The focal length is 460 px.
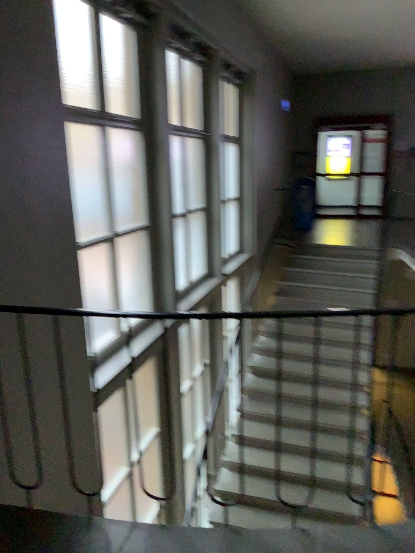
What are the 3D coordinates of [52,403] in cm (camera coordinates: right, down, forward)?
(-85, 73, 252)

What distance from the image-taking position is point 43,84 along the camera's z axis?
2.33m

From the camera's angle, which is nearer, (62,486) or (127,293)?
(62,486)

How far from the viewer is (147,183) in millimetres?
4176

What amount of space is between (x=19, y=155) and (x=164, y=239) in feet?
7.02

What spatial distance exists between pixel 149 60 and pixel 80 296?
2.21 m

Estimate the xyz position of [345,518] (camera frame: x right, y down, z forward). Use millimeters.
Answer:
(562, 1002, 1858)

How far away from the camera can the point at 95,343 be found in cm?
338

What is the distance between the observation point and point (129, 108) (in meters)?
3.80

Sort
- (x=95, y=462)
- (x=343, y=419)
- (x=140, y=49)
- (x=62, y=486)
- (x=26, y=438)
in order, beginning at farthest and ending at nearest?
(x=140, y=49) > (x=95, y=462) > (x=62, y=486) > (x=26, y=438) > (x=343, y=419)

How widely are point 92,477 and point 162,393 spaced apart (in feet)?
5.03

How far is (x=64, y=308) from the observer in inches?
79.3

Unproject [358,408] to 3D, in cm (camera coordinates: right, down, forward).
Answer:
(59, 53, 177)

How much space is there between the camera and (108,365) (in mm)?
3422

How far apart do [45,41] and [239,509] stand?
2392mm

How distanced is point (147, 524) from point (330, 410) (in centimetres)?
88

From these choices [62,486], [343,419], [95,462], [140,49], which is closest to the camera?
[343,419]

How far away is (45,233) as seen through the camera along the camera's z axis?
94.9 inches

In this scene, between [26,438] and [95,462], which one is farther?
[95,462]

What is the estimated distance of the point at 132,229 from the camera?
4.22 m

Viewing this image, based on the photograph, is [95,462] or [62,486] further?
[95,462]

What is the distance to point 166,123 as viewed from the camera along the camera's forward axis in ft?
13.2

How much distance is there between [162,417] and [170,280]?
4.41 ft
